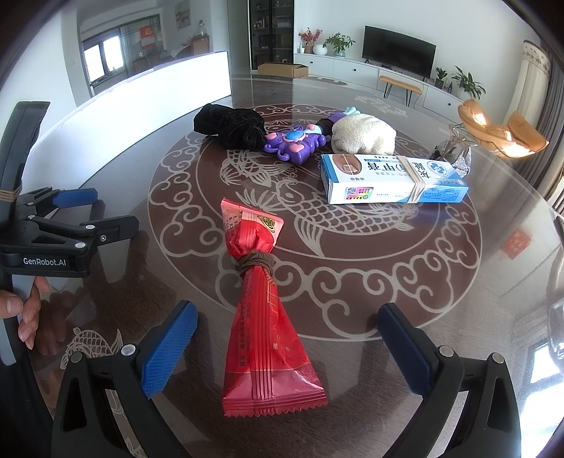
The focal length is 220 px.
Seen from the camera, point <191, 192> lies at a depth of 171 millimeters.
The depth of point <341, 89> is 390 millimeters.
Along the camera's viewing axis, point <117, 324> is 102 millimeters out.
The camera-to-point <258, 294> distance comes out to 90 millimeters.
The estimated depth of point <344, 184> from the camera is 144 millimeters.
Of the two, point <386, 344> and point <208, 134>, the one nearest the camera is point <386, 344>.
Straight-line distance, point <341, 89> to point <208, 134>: 354 millimeters.
